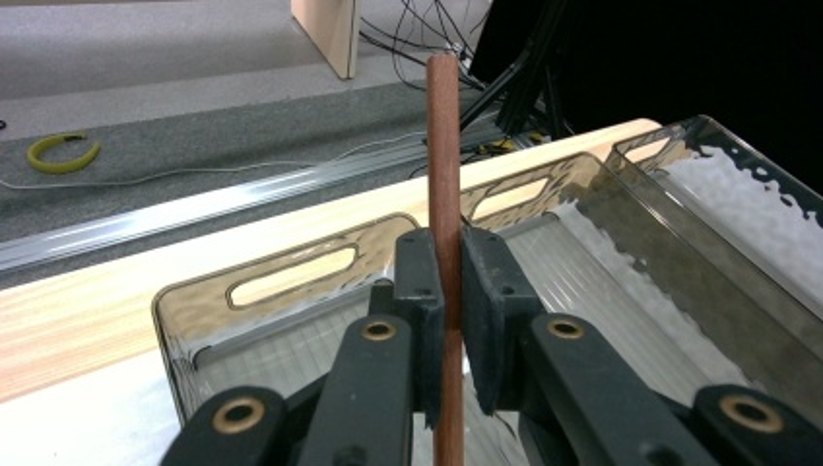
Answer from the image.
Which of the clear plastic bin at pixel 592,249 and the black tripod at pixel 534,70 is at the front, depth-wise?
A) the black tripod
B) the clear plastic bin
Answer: B) the clear plastic bin
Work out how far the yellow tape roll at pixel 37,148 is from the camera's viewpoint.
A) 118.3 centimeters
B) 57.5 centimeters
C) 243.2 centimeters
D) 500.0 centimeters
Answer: A) 118.3 centimeters
